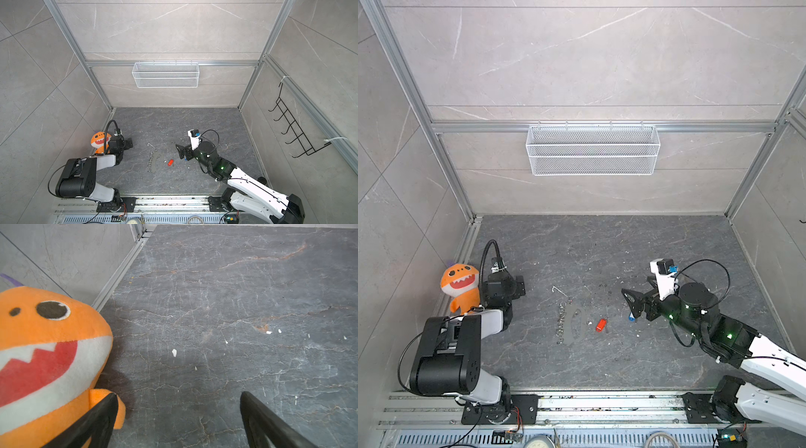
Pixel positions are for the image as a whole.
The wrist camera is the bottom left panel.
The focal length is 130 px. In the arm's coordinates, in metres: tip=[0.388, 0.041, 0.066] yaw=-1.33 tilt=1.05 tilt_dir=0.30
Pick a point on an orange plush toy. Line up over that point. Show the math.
Orange plush toy: at (48, 340)
Spot straight below the gripper: (183, 407)
Gap right in the image ≈ -0.101 m
Gap up in the image ≈ 0.040 m
Image right, in the arm's axes = (cos(yaw), sin(yaw)) = (cos(-1.33), sin(-1.33)) = (0.238, -0.971)
Image up, in the arm's axes = (-sin(yaw), cos(yaw)) = (0.971, 0.238)
Move = gap right × image right + gap up × image up = -0.101 × (0.238, -0.971) + 0.040 × (0.971, 0.238) = (0.015, 0.108) m
Target = tip + move = (0.388, 0.041) + (0.015, 0.108) = (0.403, 0.149) m
Distance to move = √(0.015² + 0.108²) = 0.109 m
Lined up before the move (within 0.02 m)? 0.109 ≥ 0.02, so no
